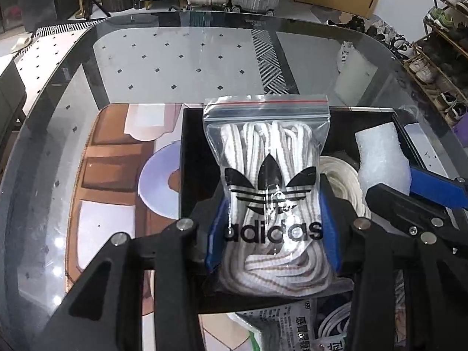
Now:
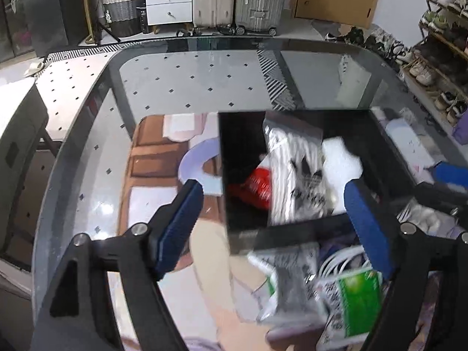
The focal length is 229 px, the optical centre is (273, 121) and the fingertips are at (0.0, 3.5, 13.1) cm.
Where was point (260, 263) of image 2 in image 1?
[241, 318]
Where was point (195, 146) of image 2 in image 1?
[162, 148]
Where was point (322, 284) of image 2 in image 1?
[324, 345]
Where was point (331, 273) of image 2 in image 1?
[334, 330]
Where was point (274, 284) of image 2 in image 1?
[259, 342]
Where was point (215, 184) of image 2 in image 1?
[176, 204]
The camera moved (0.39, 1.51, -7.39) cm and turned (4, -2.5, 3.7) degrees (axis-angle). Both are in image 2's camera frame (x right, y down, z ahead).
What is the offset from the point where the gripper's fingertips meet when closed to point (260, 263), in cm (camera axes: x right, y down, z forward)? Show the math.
In image 1: (241, 318)
Lens distortion: too large to triangulate
Depth by eye ≈ 16.9 cm
Right of the camera ≈ -1.2 cm
Down from the camera ≈ 12.2 cm
From the fingertips = (right, down, depth) - fingertips = (-1.2, 12.2, 16.9) - (0.0, 3.5, 13.1) = (-1.2, 8.7, 3.8) cm
If I closed now, would that point be between the fingertips? no
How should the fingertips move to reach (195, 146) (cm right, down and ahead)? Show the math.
In image 1: (162, 148)
Lens distortion: too large to triangulate
Depth by eye ≈ 27.1 cm
Right of the camera ≈ -9.7 cm
Down from the camera ≈ 3.1 cm
From the fingertips = (right, down, depth) - fingertips = (-9.7, 3.1, 27.1) - (0.0, 3.5, 13.1) = (-9.7, -0.4, 14.0) cm
If I closed now, would that point be between the fingertips? no
